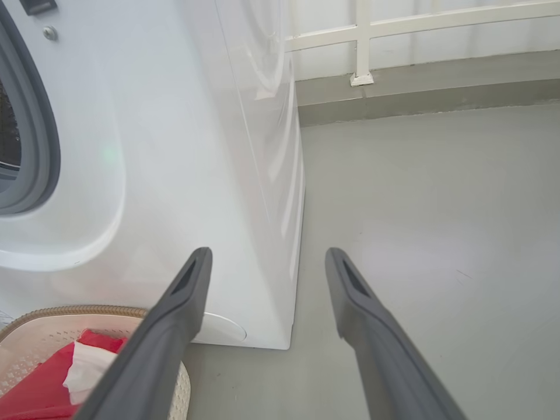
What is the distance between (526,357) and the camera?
0.401m

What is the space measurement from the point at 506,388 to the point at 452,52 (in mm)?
1161

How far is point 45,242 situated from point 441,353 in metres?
0.569

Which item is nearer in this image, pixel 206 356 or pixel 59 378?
pixel 59 378

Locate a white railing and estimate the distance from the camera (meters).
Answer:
[411, 25], 0.958 meters

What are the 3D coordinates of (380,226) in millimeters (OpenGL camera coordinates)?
(217, -37, -640)

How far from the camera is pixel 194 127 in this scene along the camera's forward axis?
19.6 centimetres

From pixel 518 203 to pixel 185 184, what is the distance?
70.8 cm

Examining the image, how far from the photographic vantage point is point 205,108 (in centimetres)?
18.7

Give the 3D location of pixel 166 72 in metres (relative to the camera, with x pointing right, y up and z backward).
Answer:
(-0.069, 0.083, -0.174)

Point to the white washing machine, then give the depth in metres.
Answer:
[177,163], 0.216 metres

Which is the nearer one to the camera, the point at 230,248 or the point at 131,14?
the point at 131,14

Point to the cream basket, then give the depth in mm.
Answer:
(32, 338), 402 mm

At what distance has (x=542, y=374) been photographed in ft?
1.250

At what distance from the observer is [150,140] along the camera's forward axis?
205 mm

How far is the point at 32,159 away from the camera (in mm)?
246

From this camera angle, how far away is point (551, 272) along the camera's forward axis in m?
0.498

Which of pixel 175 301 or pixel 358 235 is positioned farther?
pixel 358 235

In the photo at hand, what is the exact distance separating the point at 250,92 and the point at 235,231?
0.413 feet

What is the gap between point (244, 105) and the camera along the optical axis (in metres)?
0.245
